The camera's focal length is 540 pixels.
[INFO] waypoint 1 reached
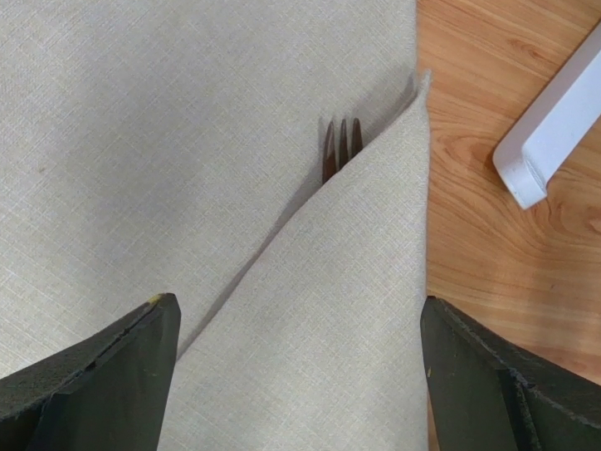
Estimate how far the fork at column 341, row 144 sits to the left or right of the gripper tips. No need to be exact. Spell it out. two centimetres to the right
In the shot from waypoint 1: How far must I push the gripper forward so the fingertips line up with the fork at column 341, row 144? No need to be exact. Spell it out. thirteen centimetres
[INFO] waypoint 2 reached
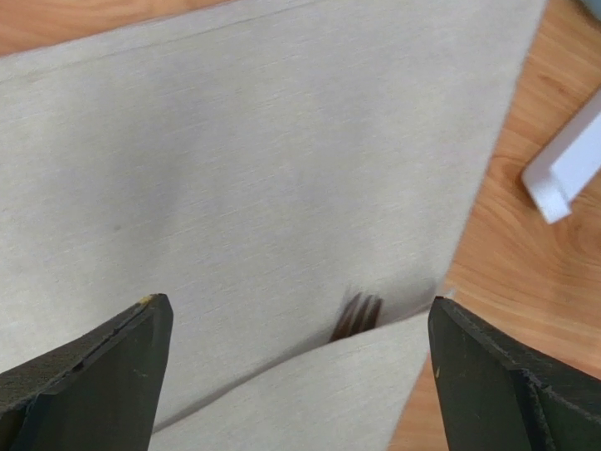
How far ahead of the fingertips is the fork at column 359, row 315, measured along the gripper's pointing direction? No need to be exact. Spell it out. eight centimetres
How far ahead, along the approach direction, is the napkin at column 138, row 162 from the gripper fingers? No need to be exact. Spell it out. eleven centimetres
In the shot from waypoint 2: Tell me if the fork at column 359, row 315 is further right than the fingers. yes
